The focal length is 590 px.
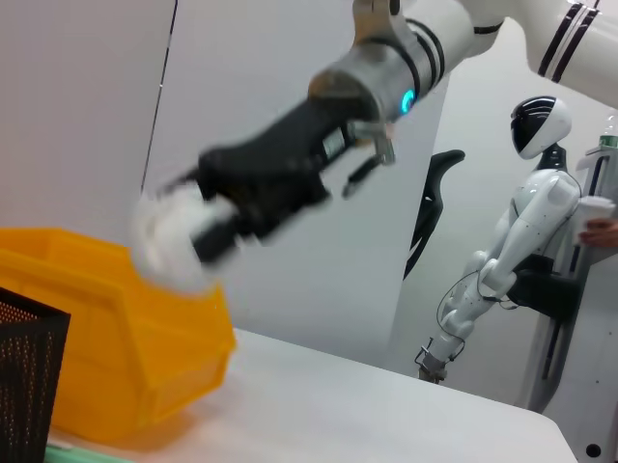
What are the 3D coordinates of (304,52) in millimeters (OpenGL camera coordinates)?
(3, 257, -834)

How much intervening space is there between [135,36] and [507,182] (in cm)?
192.6

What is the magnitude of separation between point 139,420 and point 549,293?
174.6 cm

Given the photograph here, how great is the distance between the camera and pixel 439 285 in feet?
8.046

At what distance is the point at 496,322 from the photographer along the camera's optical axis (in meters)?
2.385

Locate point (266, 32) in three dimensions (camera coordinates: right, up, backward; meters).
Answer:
(-0.050, 0.285, -0.836)

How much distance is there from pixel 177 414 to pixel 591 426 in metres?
1.792

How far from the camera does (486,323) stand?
2.391 m

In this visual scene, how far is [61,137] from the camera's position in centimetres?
72.5

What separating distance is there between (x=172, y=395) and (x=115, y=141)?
453 mm

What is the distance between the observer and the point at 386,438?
1.810 feet

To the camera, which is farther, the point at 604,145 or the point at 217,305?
the point at 604,145

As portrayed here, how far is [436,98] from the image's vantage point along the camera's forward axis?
82.6 cm

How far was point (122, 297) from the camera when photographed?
1.318 ft

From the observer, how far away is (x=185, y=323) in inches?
20.97

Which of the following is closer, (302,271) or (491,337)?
(302,271)

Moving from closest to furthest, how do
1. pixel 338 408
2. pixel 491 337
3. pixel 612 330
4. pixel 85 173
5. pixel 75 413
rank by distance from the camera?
pixel 75 413, pixel 338 408, pixel 85 173, pixel 612 330, pixel 491 337

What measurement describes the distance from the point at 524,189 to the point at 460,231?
0.513m

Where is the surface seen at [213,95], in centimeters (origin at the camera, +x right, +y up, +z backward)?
(-12.7, 19.9, -84.9)

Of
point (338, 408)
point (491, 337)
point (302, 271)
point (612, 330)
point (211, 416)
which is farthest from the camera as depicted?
point (491, 337)

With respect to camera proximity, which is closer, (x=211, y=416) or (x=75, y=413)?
(x=75, y=413)

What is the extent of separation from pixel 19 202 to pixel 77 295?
0.345 metres

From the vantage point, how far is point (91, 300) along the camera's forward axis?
413 millimetres
